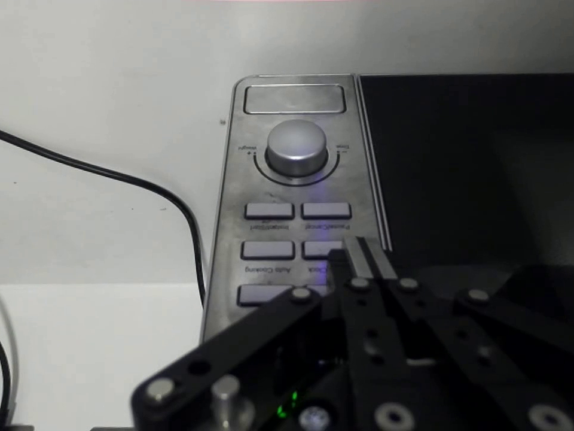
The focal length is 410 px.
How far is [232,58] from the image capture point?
26.8cm

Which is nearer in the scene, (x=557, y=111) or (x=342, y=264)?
(x=342, y=264)

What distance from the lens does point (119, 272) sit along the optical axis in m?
0.487

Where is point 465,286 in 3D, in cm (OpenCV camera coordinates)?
(7.5, 3.0, 17.3)

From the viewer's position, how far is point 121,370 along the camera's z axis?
0.453 meters

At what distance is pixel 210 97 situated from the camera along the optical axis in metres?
0.292

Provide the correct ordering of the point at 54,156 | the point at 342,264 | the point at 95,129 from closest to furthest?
the point at 342,264
the point at 95,129
the point at 54,156

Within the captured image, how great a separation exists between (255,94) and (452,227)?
13.6 centimetres

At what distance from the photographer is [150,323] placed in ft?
1.586

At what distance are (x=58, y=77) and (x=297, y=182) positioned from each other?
19.4 centimetres

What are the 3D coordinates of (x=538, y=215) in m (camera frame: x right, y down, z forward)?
(0.119, 0.000, 0.195)

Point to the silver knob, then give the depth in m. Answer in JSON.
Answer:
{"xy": [295, 146], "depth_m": 0.206}

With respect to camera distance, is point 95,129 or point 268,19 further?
point 95,129

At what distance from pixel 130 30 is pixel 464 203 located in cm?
22.0

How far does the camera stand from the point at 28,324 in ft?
1.591

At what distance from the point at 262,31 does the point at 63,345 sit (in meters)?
0.420

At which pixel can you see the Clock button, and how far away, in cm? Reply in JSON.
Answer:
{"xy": [316, 249], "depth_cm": 18.0}

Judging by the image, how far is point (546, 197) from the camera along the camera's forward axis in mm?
202

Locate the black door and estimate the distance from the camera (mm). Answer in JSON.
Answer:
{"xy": [453, 174], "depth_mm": 210}

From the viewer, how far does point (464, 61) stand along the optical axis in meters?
0.272
